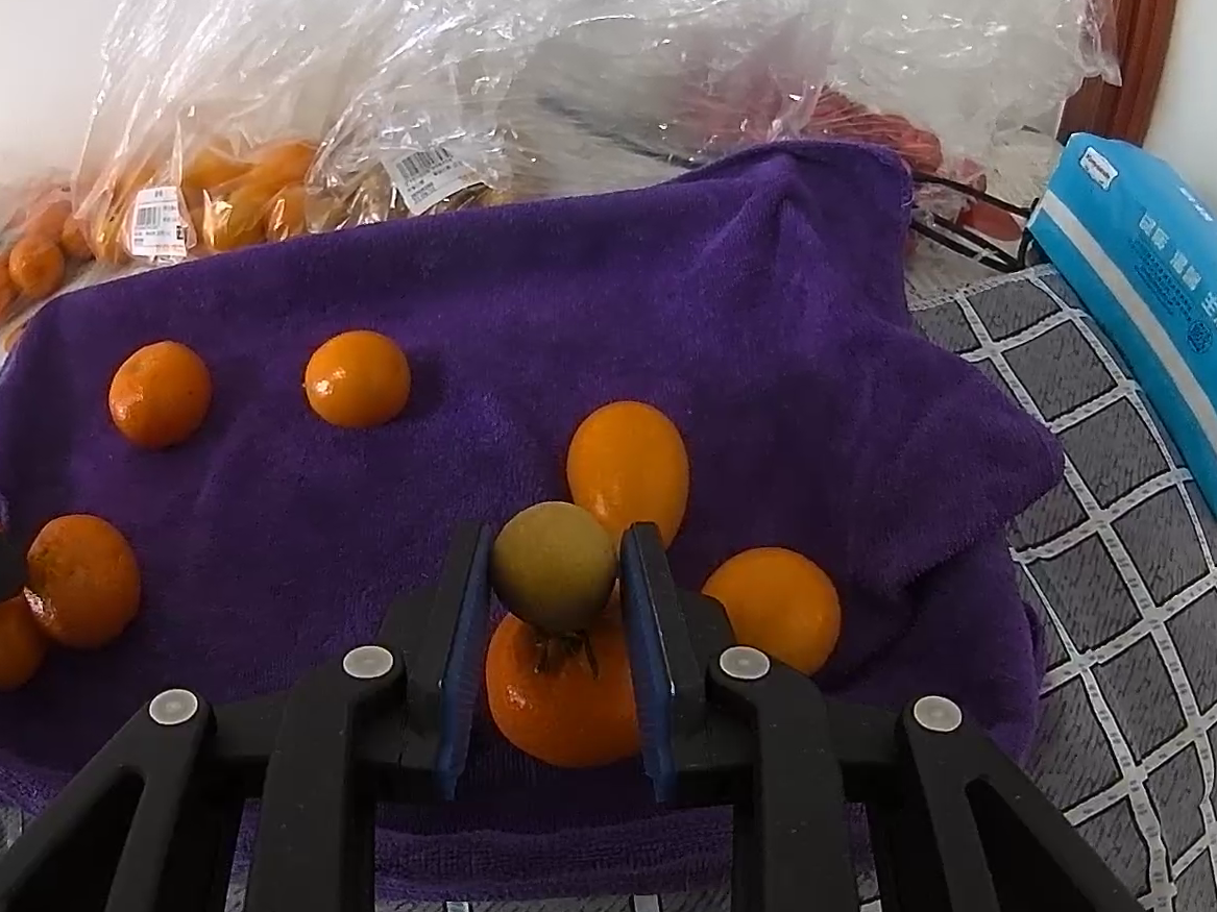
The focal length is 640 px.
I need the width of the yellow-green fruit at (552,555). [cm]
around 2.3 centimetres
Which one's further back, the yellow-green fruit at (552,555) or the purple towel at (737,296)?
the purple towel
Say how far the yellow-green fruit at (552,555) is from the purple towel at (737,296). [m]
around 0.135 metres
